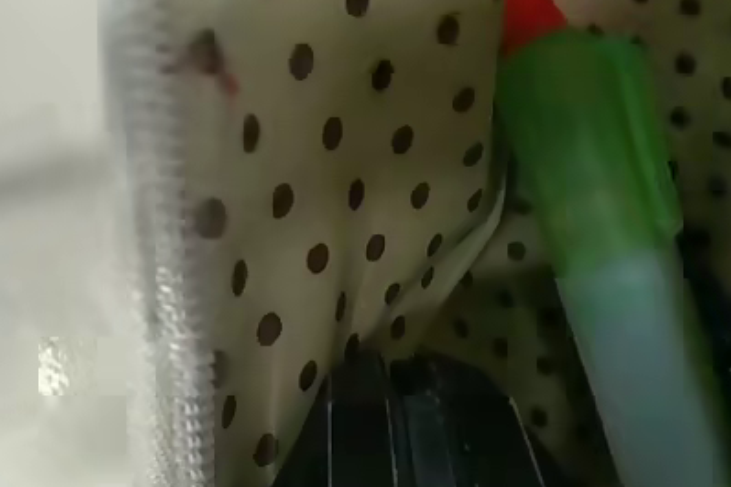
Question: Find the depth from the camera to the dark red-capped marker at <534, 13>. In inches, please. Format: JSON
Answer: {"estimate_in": 3.7}

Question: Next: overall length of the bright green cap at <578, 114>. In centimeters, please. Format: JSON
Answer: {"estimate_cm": 2.9}

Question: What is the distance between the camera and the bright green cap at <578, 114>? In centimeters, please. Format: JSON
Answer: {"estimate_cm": 8.7}

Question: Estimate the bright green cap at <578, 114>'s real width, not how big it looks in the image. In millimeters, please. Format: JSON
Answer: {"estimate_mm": 18}

